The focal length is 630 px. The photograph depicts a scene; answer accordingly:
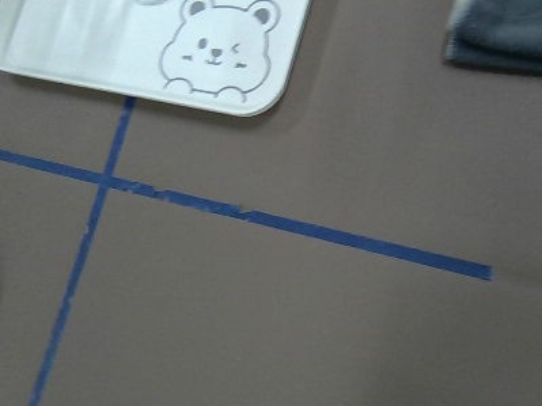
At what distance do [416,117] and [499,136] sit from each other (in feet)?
0.201

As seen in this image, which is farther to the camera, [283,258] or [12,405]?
[12,405]

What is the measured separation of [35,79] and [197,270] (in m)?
0.253

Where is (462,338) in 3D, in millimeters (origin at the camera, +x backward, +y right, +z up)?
(-406, 128, -91)

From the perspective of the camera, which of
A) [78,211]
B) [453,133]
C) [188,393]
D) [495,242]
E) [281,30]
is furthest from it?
[78,211]

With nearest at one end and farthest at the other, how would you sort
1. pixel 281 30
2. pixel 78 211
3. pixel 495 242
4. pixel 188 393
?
pixel 495 242 < pixel 188 393 < pixel 281 30 < pixel 78 211

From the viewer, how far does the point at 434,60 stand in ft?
1.514

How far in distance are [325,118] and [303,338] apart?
16.7 cm

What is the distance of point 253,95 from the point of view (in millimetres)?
511

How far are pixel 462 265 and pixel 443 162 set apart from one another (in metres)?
0.075

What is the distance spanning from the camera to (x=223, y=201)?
0.500 metres

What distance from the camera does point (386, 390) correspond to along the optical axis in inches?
16.42

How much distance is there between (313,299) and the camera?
453 millimetres

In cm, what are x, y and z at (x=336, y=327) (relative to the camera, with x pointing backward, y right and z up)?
(-44.1, 4.6, -8.9)

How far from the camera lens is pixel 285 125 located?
495mm

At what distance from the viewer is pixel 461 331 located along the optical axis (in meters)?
0.407

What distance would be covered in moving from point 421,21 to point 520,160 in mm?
133

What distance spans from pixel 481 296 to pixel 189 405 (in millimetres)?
228

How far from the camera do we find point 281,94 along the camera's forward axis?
0.495 metres

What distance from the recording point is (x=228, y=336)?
1.544 feet

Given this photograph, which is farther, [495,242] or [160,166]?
[160,166]

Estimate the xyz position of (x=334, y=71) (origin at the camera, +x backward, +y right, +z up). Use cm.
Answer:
(-49.0, 5.0, 10.2)
